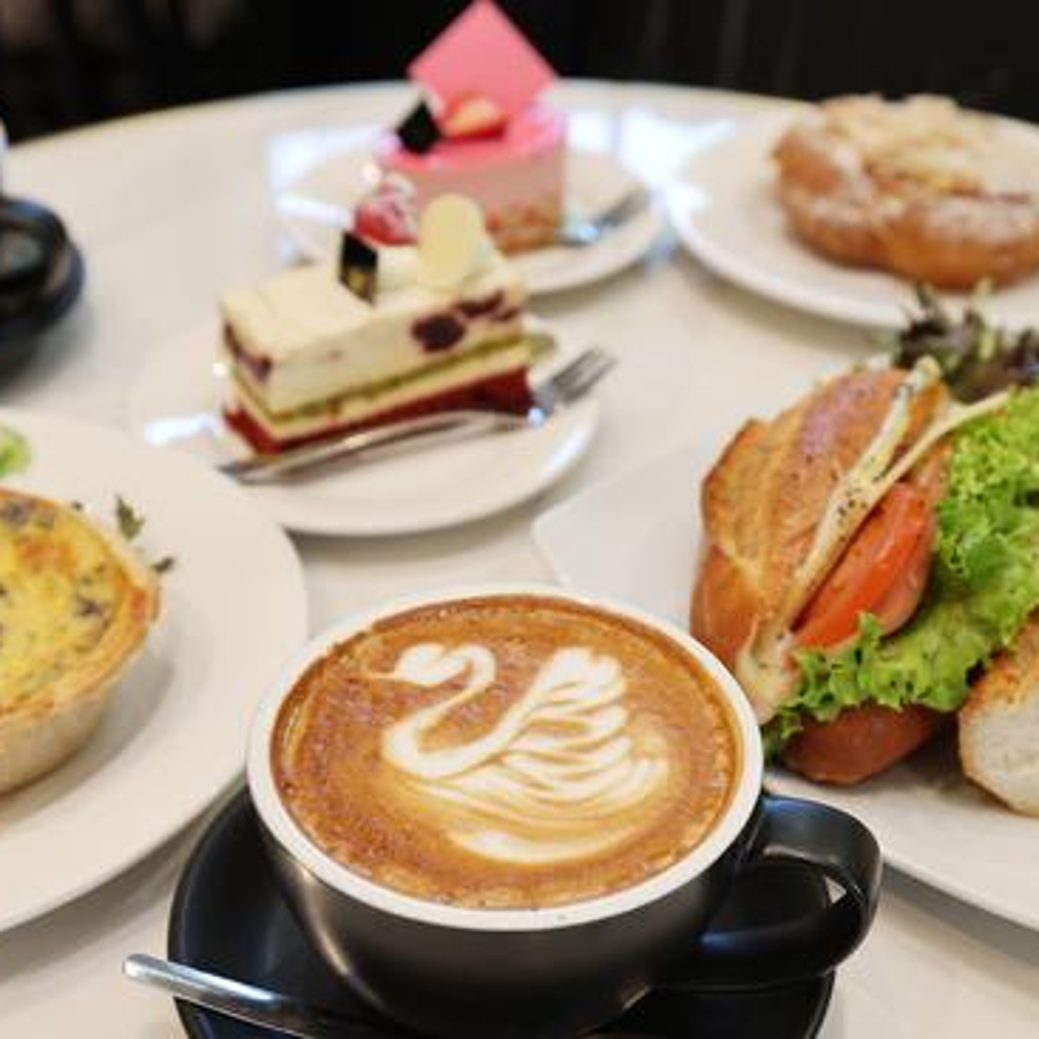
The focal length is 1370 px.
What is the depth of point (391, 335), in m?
0.49
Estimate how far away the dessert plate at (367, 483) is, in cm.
46.9
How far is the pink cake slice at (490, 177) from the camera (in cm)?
59.7
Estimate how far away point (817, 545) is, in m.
0.38
